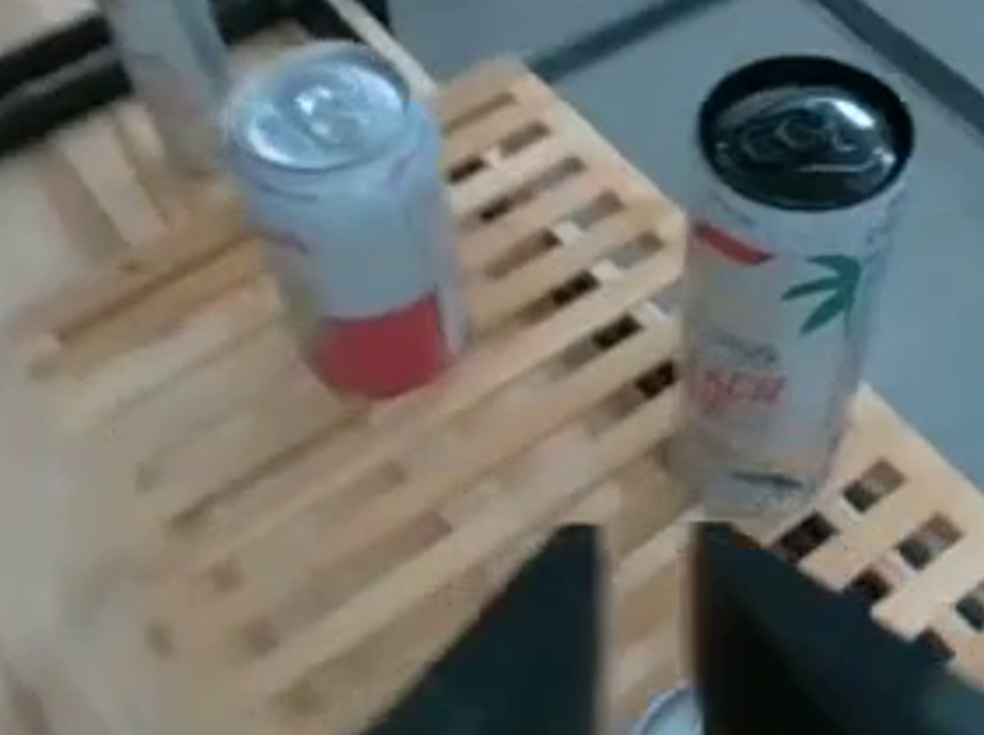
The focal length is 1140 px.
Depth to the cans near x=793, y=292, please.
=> The cans near x=793, y=292 sits about 0.290 metres away.
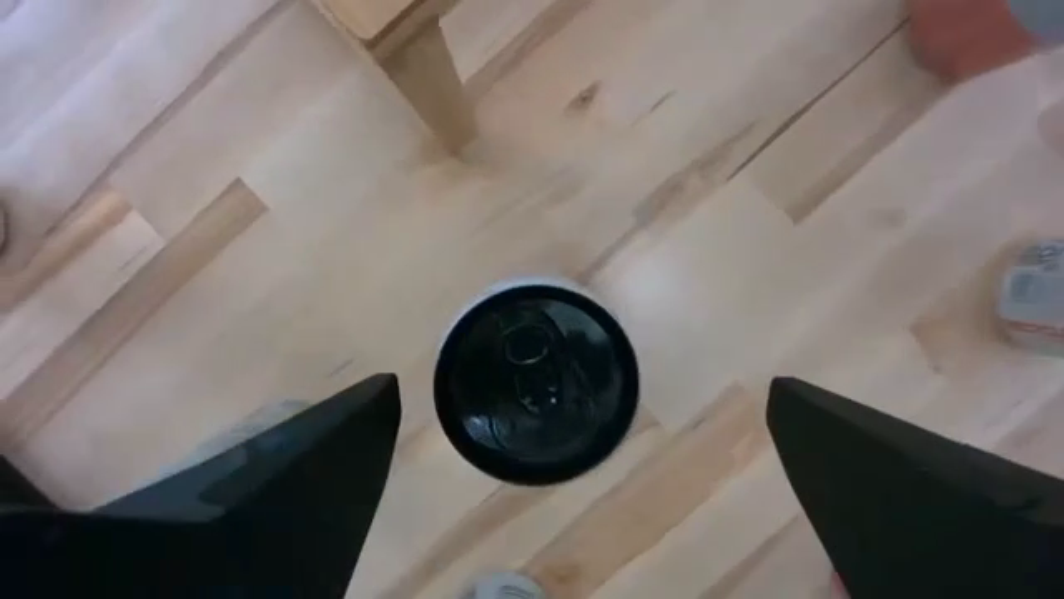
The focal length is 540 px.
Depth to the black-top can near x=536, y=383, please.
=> The black-top can near x=536, y=383 sits about 0.141 metres away.
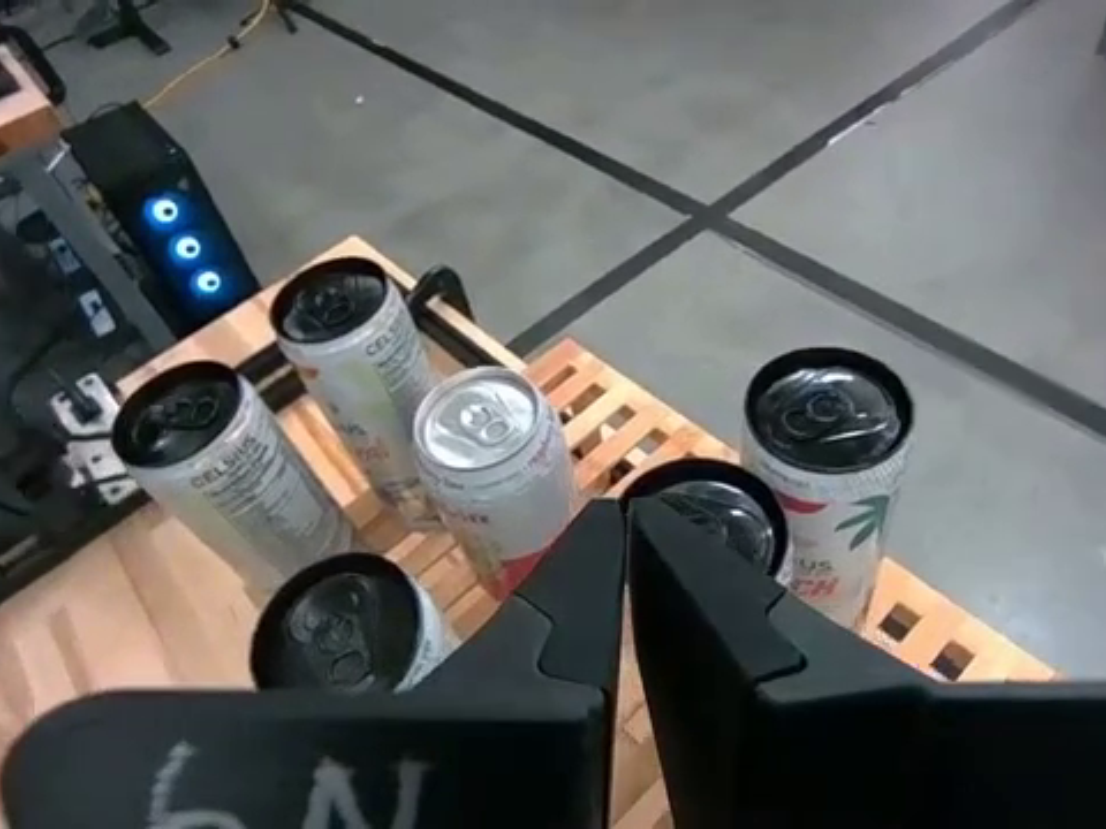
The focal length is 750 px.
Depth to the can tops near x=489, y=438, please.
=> The can tops near x=489, y=438 sits about 0.304 metres away.
